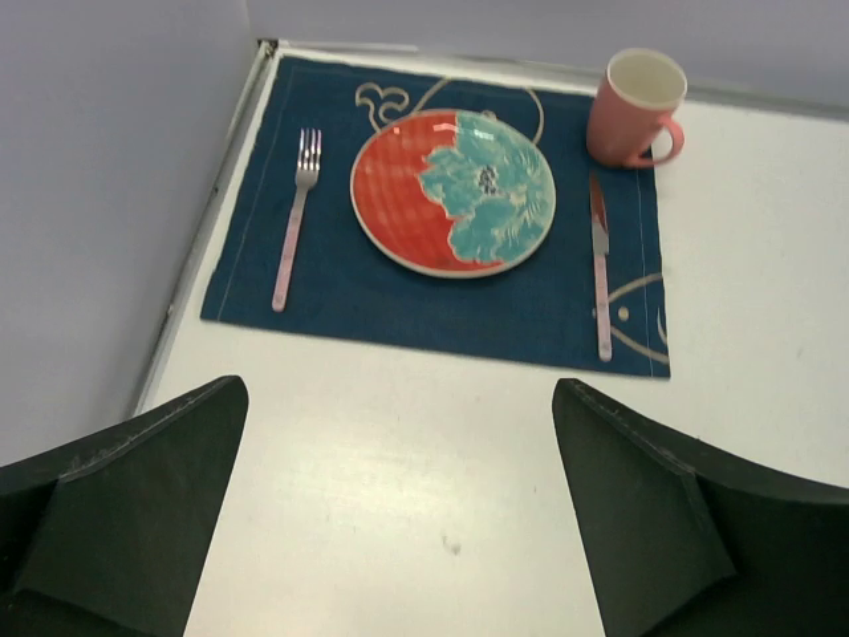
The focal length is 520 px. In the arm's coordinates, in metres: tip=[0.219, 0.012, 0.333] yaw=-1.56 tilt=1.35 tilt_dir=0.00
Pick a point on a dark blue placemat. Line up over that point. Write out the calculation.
Dark blue placemat: pixel (528, 312)
Going straight down, the gripper lands at: (393, 517)
Gap right in the picture ≈ 0.128 m
Gap up in the picture ≈ 0.191 m
Picture right, in the arm's axes = (cos(yaw), sin(yaw)) = (cos(-1.56), sin(-1.56)) = (0.011, -1.000)
Picture up, in the arm's axes = (-sin(yaw), cos(yaw)) = (1.000, 0.011)
Move = gap right × picture right + gap up × picture up = 0.128 × (0.011, -1.000) + 0.191 × (1.000, 0.011) = (0.192, -0.126) m
Goal = tip + move = (0.219, 0.012) + (0.192, -0.126) = (0.411, -0.114) m
Distance to move = √(0.192² + (-0.126)²) = 0.230 m
Lined up already (within 0.02 m)? 0.230 ≥ 0.02, so no
